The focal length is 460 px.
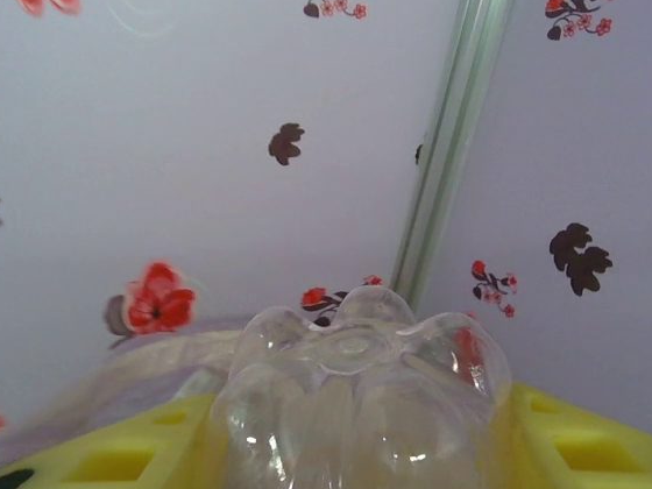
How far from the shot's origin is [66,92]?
0.367 metres

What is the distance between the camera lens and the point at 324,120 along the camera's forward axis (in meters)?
0.442

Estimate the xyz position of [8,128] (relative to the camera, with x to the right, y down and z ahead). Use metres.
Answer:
(-0.253, -0.093, 0.366)

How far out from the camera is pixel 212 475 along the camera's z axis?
86mm

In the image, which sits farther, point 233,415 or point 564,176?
point 564,176

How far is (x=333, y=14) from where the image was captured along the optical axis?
15.78 inches

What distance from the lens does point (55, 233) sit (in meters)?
0.413

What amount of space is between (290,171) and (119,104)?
0.533ft

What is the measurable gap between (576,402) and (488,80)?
299mm

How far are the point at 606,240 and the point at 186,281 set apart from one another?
1.256 ft

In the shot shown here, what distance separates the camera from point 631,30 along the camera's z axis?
30.8cm

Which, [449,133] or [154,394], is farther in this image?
[449,133]

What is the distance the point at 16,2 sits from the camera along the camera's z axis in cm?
33.2

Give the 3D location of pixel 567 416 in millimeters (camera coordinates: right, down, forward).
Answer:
(41, 29, 75)

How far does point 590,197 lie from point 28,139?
449 millimetres

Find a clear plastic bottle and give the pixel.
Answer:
(363, 377)

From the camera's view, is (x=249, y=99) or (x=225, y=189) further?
(x=225, y=189)

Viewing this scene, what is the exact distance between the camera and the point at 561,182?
361 millimetres
